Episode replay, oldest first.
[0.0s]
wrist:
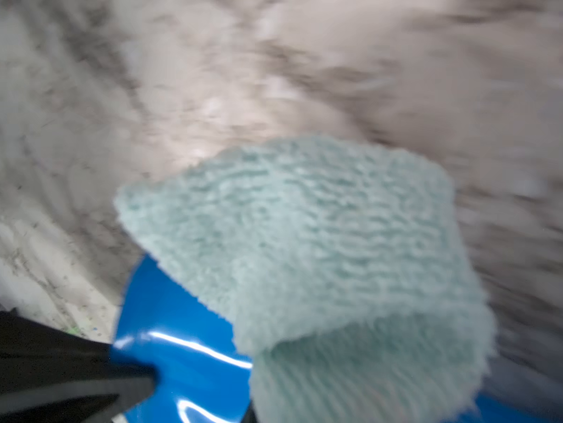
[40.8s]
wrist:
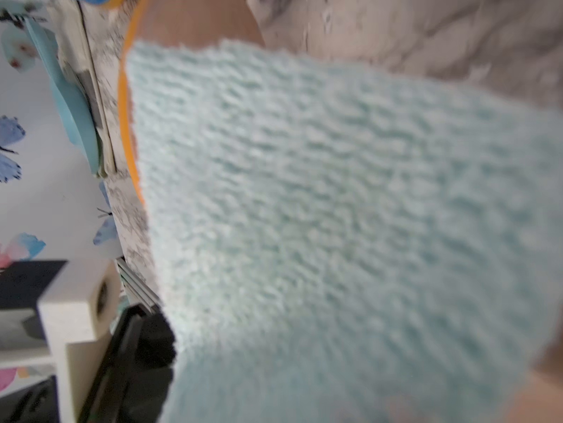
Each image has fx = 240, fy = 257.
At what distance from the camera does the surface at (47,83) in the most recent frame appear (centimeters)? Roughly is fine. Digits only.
44
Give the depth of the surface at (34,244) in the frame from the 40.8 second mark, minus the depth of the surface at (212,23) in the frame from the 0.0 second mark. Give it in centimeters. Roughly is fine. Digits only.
38
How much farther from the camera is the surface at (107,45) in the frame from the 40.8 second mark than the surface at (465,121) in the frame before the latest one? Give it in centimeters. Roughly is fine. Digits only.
22
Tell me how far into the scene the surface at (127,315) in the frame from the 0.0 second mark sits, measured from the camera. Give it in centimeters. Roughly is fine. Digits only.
10
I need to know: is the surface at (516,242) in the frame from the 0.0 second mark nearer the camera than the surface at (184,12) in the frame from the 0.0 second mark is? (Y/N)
Y
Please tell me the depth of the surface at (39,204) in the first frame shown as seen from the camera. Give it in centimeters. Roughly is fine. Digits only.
19
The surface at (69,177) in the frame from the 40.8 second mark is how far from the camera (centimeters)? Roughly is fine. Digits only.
50
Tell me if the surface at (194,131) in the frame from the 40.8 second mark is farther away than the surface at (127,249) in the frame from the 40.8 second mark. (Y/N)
N
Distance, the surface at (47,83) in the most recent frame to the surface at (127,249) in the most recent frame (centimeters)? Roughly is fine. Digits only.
31
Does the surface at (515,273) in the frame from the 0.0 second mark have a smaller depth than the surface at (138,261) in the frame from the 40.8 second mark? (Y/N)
Y
